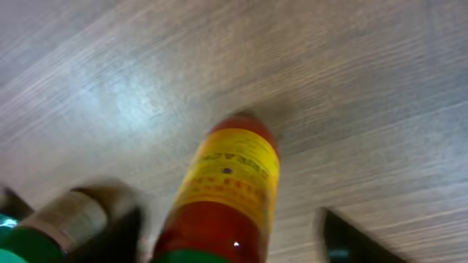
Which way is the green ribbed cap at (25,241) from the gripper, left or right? Left.
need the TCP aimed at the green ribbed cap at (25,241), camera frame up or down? Down.
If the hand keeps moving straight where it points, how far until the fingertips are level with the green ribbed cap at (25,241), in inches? 2.6 inches.
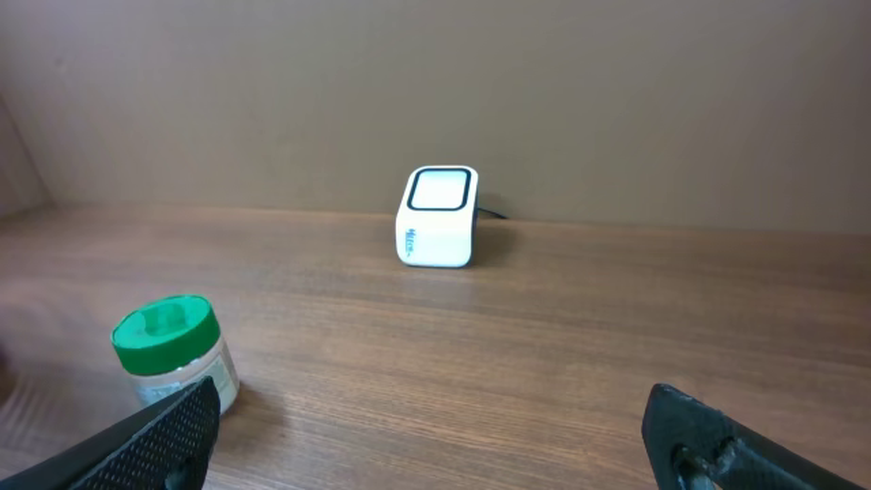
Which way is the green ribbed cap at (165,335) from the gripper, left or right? Left.
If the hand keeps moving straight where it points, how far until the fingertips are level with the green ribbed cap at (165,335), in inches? 6.7 inches.
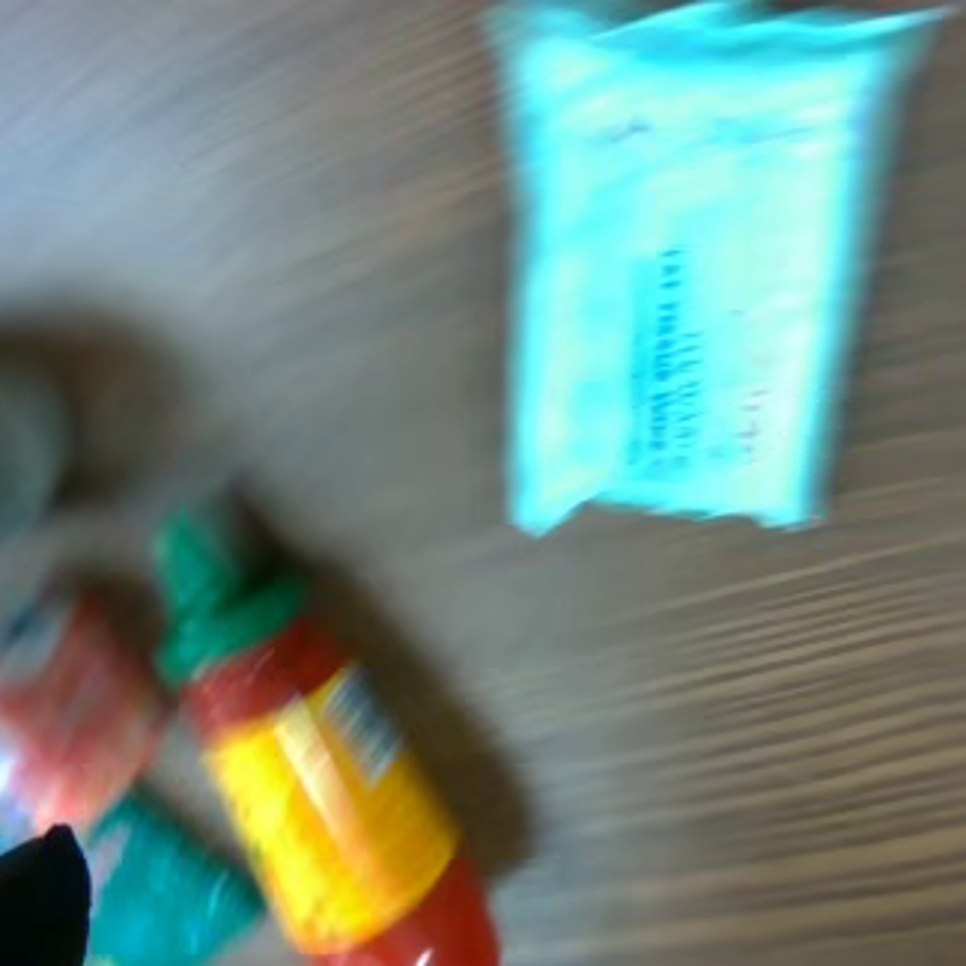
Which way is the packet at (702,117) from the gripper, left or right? Right.
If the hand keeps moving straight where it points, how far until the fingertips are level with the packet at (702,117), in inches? 6.0 inches.
